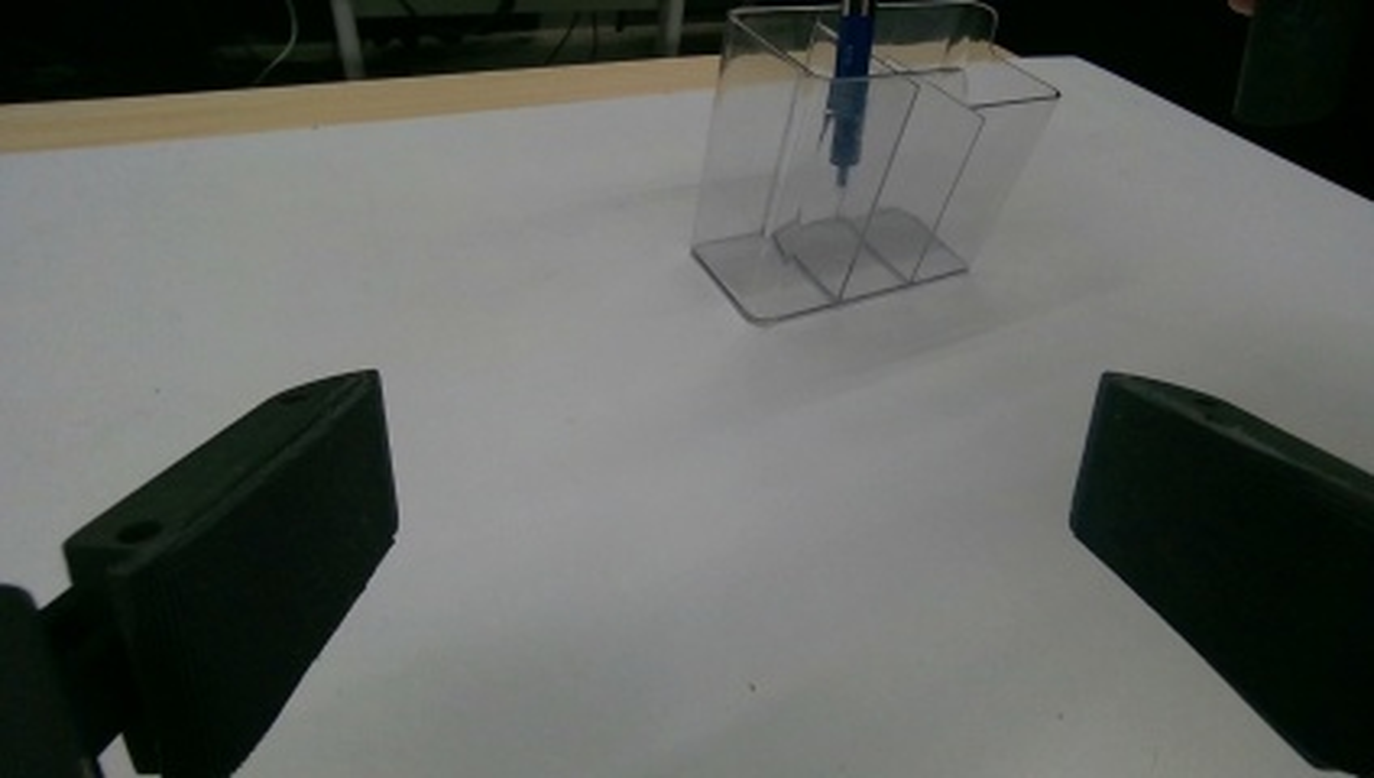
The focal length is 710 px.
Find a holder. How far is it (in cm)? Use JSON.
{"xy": [876, 153], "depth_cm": 25.0}
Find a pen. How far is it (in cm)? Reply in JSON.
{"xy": [844, 98], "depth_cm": 22.6}
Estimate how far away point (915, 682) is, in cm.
19.0
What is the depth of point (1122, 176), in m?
0.436
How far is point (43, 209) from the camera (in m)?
0.282
